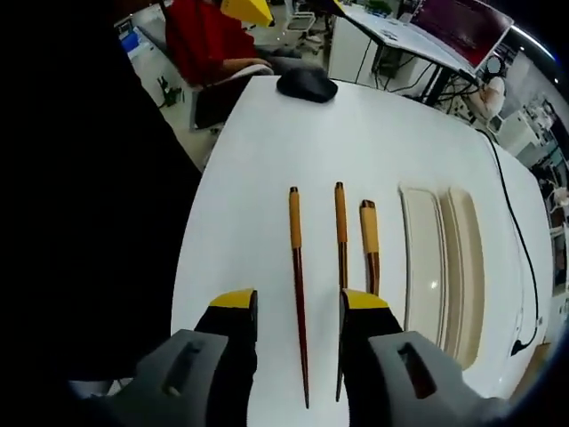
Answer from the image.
The black mouse at <306, 84> is at a depth of 245 millimeters.
From the look of it, the cutlery case at <442, 267> is 159 millimeters from the camera.
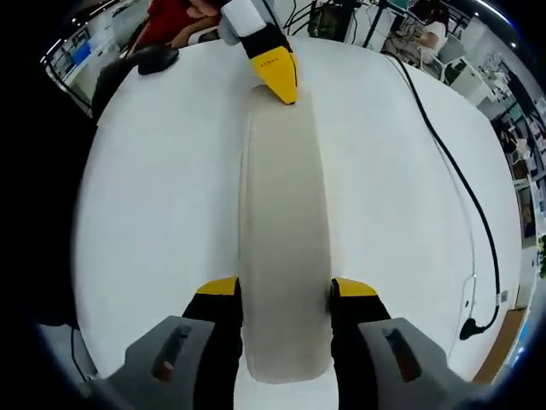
The point at <427, 177> is at a depth of 164 millimeters.
From the look of it, the white tabletop at <153, 213> is 134 millimeters from the camera.
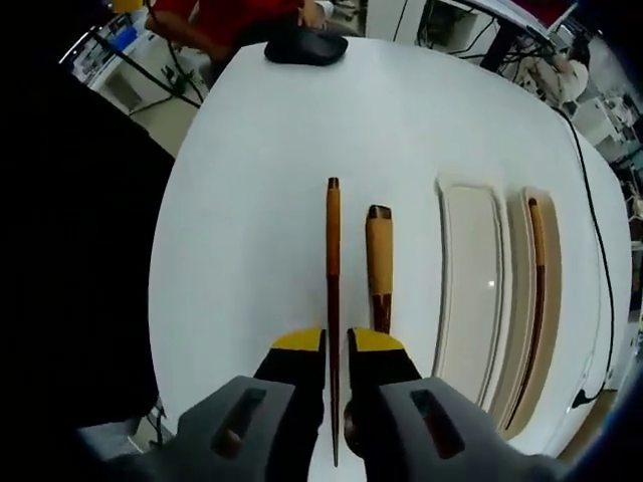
The point at <343, 397> is at a depth of 111 millimeters.
From the look of it, the point at <166, 123> is 1122 millimeters from the camera.
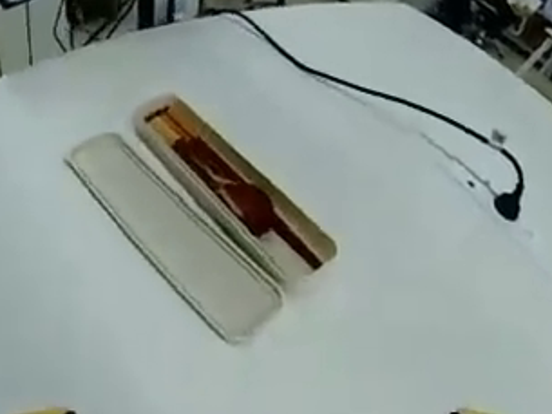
The white table at <415, 295> is at a depth of 300 millimeters.
From the look of it, the point at <133, 223> is 292 millimeters from the camera.
